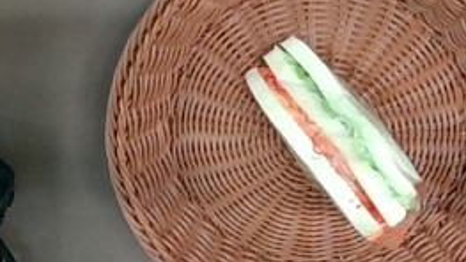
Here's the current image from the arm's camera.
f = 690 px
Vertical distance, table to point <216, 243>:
1.7 centimeters
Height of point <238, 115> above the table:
1.6 centimeters
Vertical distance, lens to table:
49.9 centimeters
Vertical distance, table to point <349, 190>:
11.7 centimeters
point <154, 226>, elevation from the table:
4.6 centimeters
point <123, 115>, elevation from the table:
5.5 centimeters
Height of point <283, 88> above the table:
5.7 centimeters
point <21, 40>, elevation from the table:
0.0 centimeters
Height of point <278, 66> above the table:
4.7 centimeters
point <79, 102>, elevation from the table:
0.0 centimeters
